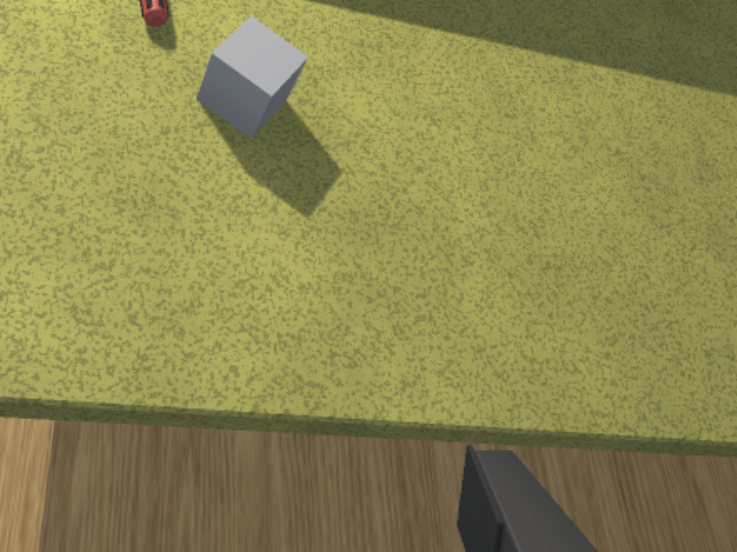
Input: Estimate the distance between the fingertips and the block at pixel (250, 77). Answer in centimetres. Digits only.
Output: 30.3
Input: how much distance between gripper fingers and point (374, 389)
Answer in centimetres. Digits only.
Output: 26.8
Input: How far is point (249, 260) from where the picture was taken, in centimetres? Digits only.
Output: 38.2
